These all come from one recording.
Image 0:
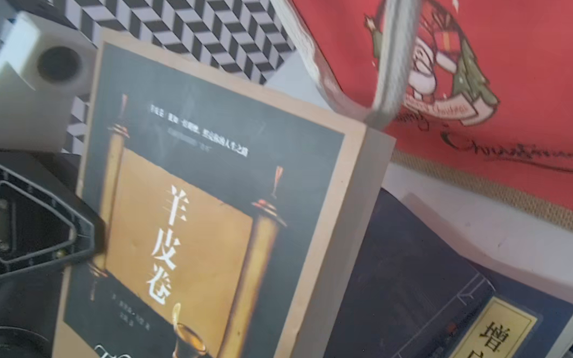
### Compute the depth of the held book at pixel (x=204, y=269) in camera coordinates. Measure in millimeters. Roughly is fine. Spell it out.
One hundred fifty-two millimetres.

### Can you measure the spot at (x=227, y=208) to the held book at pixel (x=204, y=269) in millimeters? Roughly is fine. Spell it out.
Twenty-eight millimetres.

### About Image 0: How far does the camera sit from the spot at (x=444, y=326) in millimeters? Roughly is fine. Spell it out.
One hundred ninety-three millimetres.

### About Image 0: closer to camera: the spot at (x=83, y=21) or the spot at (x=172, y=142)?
The spot at (x=172, y=142).

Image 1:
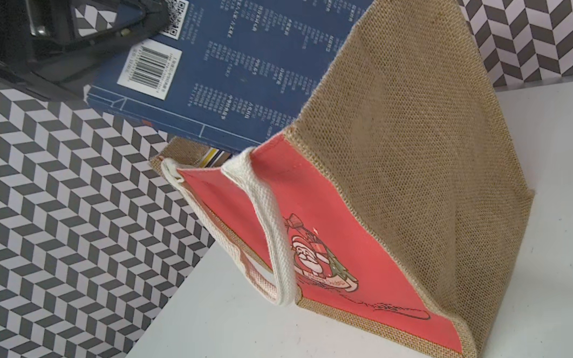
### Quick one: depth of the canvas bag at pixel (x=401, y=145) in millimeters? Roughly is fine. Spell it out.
Two hundred twenty-seven millimetres.

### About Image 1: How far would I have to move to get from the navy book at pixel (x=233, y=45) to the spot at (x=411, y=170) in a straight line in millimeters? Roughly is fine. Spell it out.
One hundred fifty-five millimetres.

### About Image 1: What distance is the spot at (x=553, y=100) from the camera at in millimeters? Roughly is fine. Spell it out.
Four hundred twenty-four millimetres.

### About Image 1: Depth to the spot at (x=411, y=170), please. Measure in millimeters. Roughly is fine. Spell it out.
Two hundred thirty-three millimetres.

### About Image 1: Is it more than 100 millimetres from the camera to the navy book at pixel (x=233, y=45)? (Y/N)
Y.

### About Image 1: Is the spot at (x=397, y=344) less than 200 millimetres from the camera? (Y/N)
N.

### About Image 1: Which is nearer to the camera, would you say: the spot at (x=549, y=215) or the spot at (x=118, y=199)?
The spot at (x=549, y=215).

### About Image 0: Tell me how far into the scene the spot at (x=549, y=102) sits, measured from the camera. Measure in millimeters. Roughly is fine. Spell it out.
One hundred seventy-three millimetres.

